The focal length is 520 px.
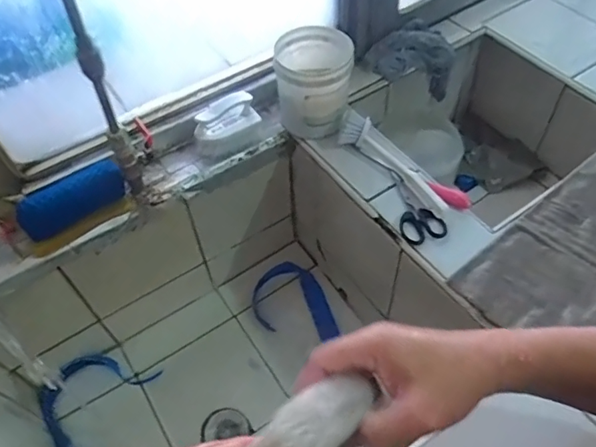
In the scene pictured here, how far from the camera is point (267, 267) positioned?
3.278 ft

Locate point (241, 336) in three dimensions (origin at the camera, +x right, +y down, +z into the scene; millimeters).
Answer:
(-103, 205, 935)

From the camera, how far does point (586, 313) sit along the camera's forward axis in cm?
60.2

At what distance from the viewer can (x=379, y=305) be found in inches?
33.93

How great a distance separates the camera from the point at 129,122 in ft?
2.446

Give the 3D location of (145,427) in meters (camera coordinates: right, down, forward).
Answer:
(-0.255, 0.340, 0.863)

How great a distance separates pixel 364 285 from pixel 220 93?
400mm

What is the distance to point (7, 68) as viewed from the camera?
611 mm

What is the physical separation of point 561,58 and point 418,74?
0.298 m

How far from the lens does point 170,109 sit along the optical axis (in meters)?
0.782

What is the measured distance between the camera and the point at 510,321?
60.1cm

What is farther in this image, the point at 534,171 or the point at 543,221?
the point at 534,171

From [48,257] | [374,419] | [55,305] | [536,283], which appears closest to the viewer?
[374,419]

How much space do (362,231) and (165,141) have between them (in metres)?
0.324

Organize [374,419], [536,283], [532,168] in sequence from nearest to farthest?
1. [374,419]
2. [536,283]
3. [532,168]

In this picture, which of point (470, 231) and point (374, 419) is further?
point (470, 231)

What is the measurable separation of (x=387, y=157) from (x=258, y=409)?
18.48 inches

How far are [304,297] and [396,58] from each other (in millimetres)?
454

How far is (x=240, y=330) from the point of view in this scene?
3.094 feet

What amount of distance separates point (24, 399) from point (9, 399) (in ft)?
0.129

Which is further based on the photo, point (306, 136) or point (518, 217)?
point (306, 136)

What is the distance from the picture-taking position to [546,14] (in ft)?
3.129

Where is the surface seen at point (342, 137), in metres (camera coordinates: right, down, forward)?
(0.066, -0.129, 0.773)
